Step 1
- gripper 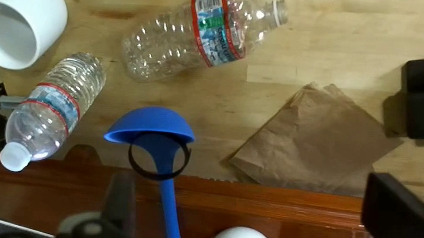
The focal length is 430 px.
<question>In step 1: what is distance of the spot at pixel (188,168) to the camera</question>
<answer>64.8 cm</answer>
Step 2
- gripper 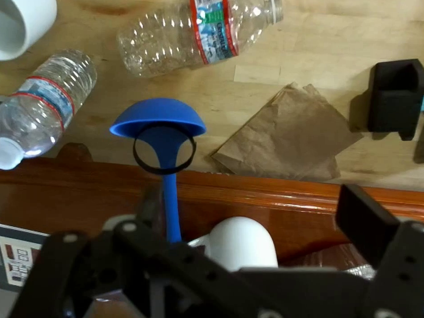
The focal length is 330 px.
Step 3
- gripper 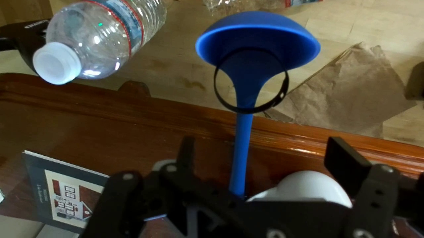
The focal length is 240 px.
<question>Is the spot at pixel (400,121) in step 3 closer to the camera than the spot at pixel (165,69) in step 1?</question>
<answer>Yep</answer>
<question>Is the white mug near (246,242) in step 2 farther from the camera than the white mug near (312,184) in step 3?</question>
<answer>Yep</answer>
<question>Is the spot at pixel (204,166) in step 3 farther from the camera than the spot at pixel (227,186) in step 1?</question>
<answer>Nope</answer>
